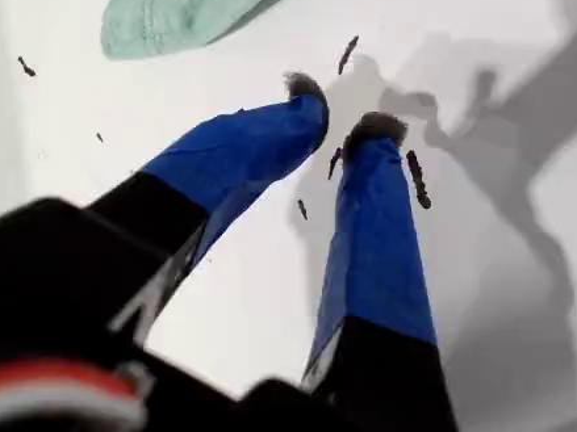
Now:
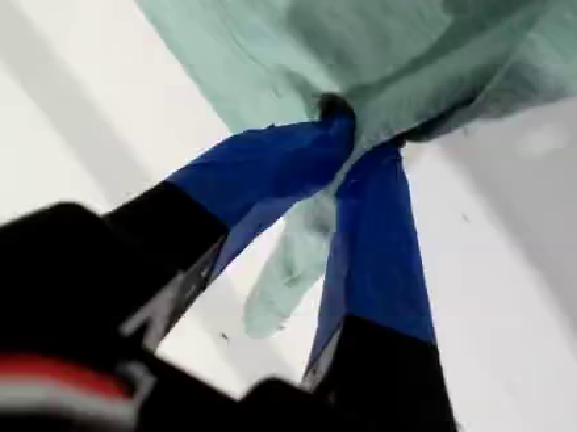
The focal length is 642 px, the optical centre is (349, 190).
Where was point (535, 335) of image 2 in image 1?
[258, 77]
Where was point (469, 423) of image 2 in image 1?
hidden
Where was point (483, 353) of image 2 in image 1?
[201, 99]
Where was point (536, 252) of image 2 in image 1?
out of view
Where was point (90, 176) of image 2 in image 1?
out of view
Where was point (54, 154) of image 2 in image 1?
out of view
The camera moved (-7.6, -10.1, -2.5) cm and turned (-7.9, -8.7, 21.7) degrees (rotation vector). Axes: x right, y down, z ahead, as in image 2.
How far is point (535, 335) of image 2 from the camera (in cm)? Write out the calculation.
Match in image 1: (258, 77)
Lens distortion: small
With the camera's turn undone = (258, 77) rotated by (7.9, 8.7, -21.7) degrees = (300, 12)
Parallax in y = 12 − 335 = -323 px
Pixels from centre = 12 − 190 = -178 px
Depth = (focal length × move down − pixels from centre × move ahead) / parallax = (642 × (-10.1) − (-178) × (-2.5)) / (-323) = (-6484.2 − 445) / (-323) = -6929.2 / (-323) = 21.5 cm
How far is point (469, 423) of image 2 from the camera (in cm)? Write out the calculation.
Match in image 1: hidden, so can't triangulate
Depth by eye ≈ 25.0 cm
